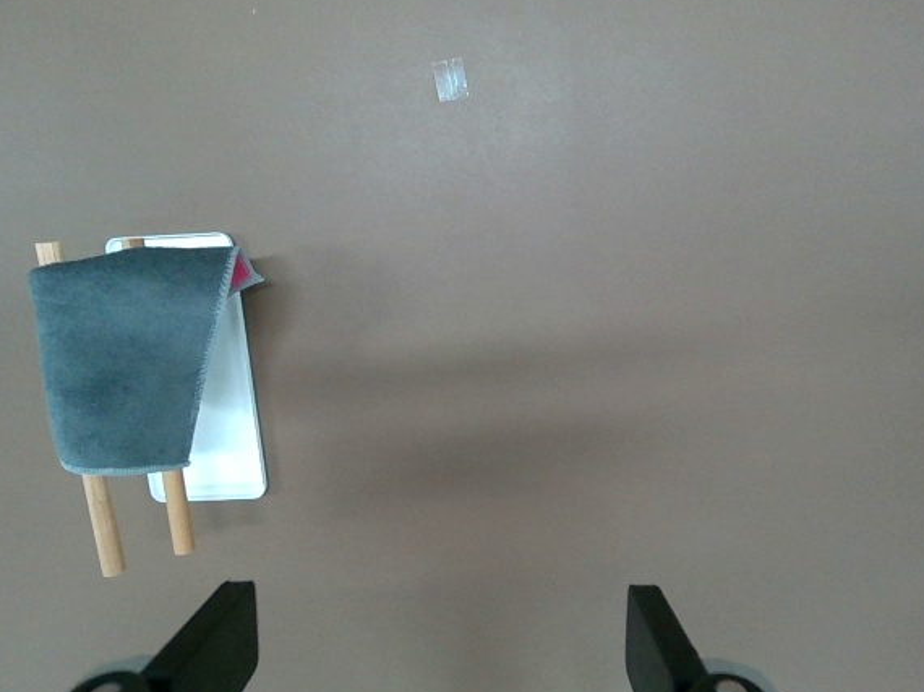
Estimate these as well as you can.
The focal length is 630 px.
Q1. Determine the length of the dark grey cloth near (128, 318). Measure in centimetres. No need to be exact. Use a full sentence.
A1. The longest side of the dark grey cloth near (128, 318) is approximately 15 cm.

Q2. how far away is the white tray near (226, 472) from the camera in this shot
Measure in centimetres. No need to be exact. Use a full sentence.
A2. By my estimate, the white tray near (226, 472) is 57 cm from the camera.

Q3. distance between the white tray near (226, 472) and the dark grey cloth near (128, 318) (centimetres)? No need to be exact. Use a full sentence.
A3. The white tray near (226, 472) and the dark grey cloth near (128, 318) sit about 20 cm from each other.

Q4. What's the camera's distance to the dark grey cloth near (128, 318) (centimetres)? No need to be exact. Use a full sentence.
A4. Measured from the camera, the dark grey cloth near (128, 318) is 42 cm away.

